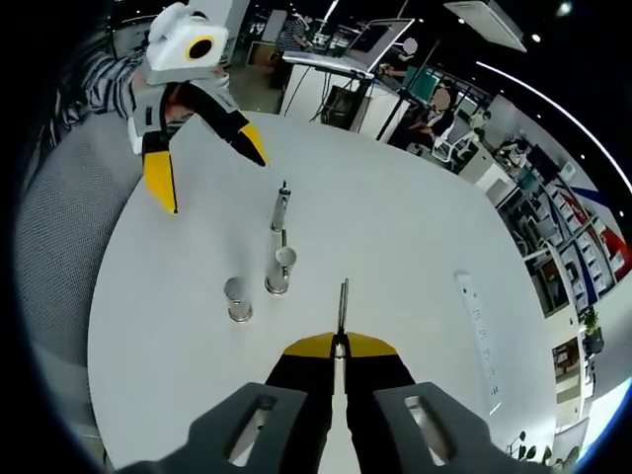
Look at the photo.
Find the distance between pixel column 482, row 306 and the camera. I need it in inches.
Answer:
12.9
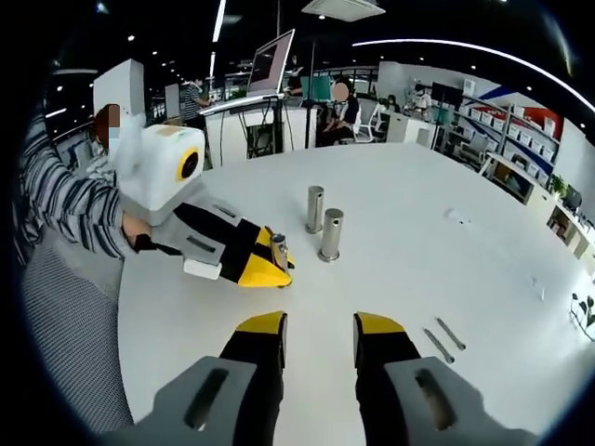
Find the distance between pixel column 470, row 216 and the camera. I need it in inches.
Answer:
13.1
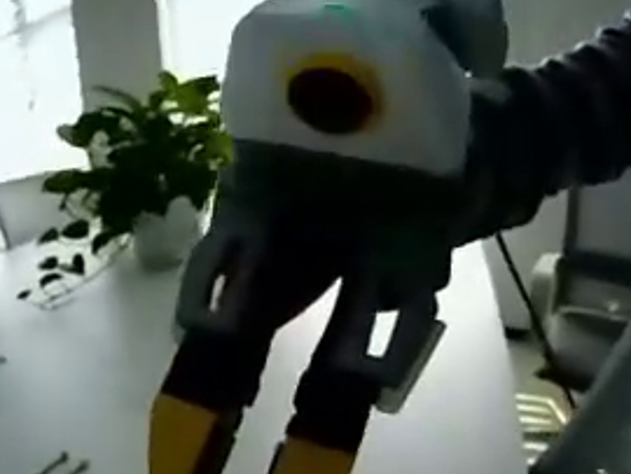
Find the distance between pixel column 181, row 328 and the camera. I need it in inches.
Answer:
5.9
